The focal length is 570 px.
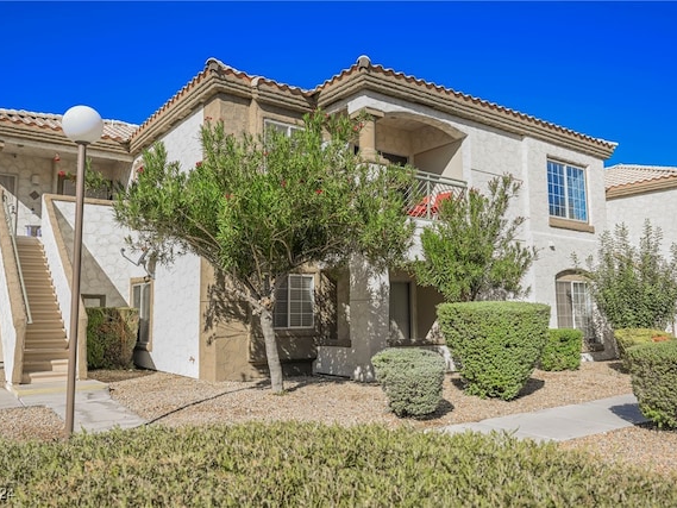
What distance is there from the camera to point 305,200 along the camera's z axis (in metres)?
8.67

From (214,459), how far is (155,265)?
1125 cm

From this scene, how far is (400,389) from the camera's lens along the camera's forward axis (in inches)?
328

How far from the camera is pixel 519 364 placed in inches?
394

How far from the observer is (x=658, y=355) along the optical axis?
24.1ft

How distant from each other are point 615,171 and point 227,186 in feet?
66.2

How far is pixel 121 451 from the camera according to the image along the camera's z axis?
4.50 metres

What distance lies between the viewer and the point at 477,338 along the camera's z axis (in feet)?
33.3

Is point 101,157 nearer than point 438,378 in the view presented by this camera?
No

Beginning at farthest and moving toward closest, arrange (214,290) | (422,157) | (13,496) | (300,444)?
1. (422,157)
2. (214,290)
3. (300,444)
4. (13,496)

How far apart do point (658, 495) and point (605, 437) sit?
13.6ft

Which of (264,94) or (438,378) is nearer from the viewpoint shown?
(438,378)

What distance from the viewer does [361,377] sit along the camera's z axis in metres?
12.2

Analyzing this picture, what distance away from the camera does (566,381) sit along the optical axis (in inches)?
492

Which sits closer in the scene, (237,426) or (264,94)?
(237,426)

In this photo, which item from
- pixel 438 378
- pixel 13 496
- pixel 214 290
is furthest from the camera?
pixel 214 290

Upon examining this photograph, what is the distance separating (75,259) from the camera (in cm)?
705

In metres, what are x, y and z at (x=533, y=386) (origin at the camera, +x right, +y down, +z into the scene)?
(3.98, 2.69, 11.77)

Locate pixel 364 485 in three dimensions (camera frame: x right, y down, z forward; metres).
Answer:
(0.17, 1.48, 3.67)

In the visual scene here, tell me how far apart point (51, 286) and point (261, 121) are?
7.09 meters

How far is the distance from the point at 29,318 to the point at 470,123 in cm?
1151

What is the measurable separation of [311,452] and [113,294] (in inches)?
507

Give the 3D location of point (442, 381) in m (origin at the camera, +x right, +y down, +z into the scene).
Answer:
(1.54, 1.90, 8.59)
